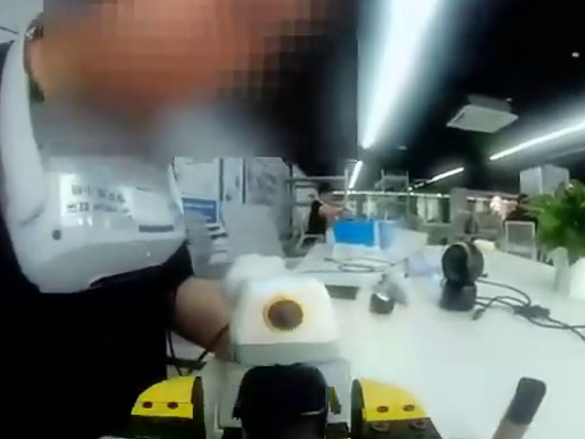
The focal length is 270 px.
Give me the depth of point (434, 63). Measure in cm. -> Roughly 252 cm
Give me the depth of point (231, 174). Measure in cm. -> Roughly 366 cm
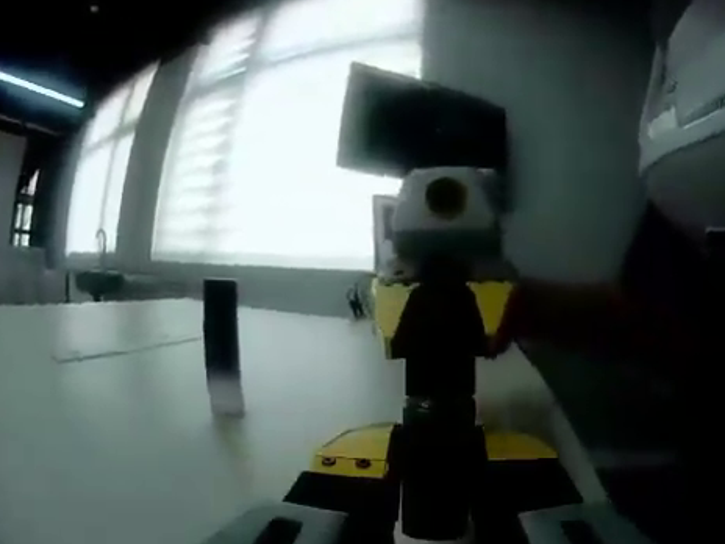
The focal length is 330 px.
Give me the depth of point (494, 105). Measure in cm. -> Roughly 109 cm
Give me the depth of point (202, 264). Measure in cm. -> Roughly 179 cm
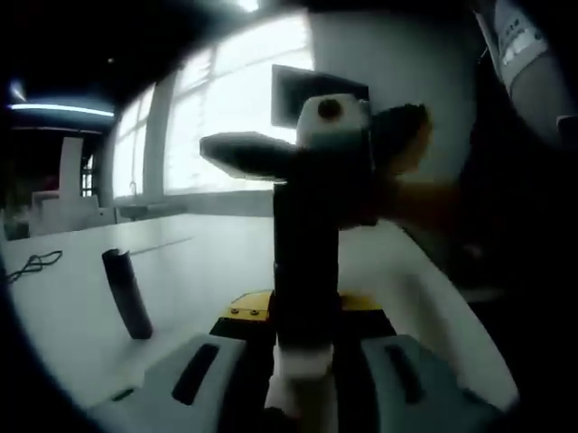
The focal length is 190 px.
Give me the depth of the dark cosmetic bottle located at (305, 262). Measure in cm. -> Roughly 9 cm
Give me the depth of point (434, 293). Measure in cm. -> Roughly 18 cm
